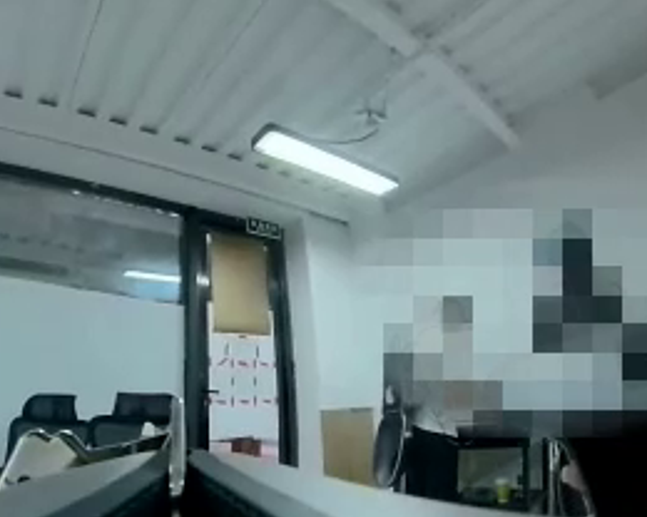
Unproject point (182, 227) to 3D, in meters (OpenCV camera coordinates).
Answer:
(-1.085, -0.254, 2.810)

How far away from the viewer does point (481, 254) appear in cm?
310.5

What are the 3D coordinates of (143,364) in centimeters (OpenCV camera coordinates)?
(-114.9, 71.8, 221.7)

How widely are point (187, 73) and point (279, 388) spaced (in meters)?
2.40

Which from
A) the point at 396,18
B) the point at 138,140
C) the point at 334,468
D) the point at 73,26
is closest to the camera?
the point at 73,26

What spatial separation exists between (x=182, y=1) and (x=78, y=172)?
140.9 centimetres

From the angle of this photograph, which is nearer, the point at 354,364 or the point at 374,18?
the point at 374,18

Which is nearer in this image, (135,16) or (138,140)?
(135,16)

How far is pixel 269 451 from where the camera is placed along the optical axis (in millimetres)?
2689

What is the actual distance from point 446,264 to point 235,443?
86.00 inches

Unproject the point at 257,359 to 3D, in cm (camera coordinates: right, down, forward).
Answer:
(-48.6, 79.3, 288.1)

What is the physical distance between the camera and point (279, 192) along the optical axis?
3129 millimetres

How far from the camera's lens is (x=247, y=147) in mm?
2759

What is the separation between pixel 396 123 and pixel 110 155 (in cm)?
201.9

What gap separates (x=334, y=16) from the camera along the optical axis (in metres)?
1.85

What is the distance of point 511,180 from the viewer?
3.08 meters

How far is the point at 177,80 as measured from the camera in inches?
79.13

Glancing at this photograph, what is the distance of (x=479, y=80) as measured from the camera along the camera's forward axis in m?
2.45

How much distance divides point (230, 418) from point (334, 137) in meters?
2.21

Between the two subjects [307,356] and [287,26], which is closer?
[287,26]

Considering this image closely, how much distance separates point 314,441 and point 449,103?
2.57m

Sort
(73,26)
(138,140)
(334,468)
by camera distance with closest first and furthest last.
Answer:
1. (73,26)
2. (138,140)
3. (334,468)

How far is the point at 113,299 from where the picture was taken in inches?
86.90
